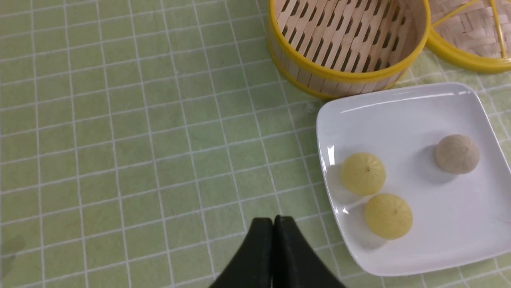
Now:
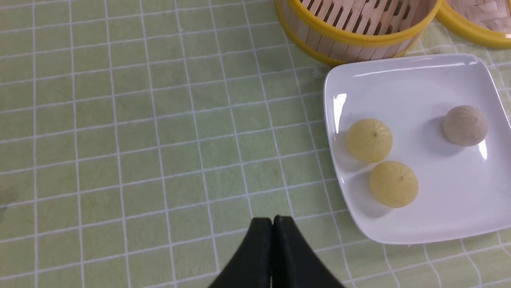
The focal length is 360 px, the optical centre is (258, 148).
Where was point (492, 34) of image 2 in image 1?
[481, 60]
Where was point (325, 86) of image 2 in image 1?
[317, 121]
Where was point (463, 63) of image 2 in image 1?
[452, 93]
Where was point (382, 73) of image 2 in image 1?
[372, 104]
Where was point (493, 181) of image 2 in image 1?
[487, 207]
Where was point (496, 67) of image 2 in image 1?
[486, 91]
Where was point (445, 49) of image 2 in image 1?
[435, 77]
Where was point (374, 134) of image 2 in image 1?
[367, 169]
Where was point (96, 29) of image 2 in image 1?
[95, 76]
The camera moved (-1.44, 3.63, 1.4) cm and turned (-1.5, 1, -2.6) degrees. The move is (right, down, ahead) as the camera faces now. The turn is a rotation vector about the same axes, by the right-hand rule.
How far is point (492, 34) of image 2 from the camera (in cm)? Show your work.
Match in image 1: (481, 60)
Lens distortion: small
Corrected for the turn = (481, 60) rotated by (1.5, -1, 2.6) degrees = (478, 61)
Disparity in y = 61 - 34 = 27 px
Pixels from centre = 61 - 148 = -87 px
Depth = (focal length * move down - pixels from centre * move ahead) / disparity = (360 * 3.63 - (-87) * 1.4) / 27 = (1306.8 - (-121.8)) / 27 = 1428.6 / 27 = 52.9 cm
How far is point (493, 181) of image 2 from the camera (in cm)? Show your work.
Match in image 1: (487, 207)
Lens distortion: small
Corrected for the turn = (487, 207) rotated by (1.5, -1, 2.6) degrees = (475, 207)
Disparity in y = 207 - 181 = 26 px
Pixels from centre = 207 - 148 = 59 px
Depth = (focal length * move down - pixels from centre * move ahead) / disparity = (360 * 3.63 - 59 * 1.4) / 26 = (1306.8 - 82.6) / 26 = 1224.2 / 26 = 47.1 cm
